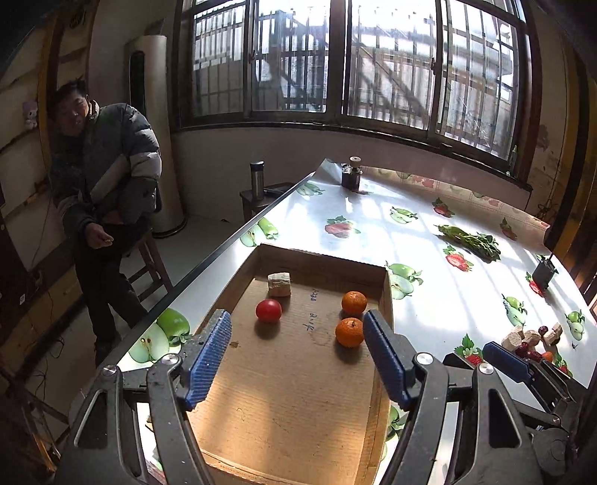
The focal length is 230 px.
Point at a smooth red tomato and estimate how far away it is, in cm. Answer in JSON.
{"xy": [268, 310], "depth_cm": 26.7}
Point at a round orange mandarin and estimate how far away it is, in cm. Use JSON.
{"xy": [349, 332], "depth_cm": 24.2}
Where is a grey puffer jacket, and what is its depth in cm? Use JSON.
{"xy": [106, 175], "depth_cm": 61.6}
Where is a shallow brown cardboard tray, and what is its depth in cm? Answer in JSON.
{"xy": [284, 403], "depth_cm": 19.6}
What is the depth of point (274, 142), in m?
1.36
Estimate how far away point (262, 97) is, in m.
1.36
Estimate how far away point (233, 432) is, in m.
0.17
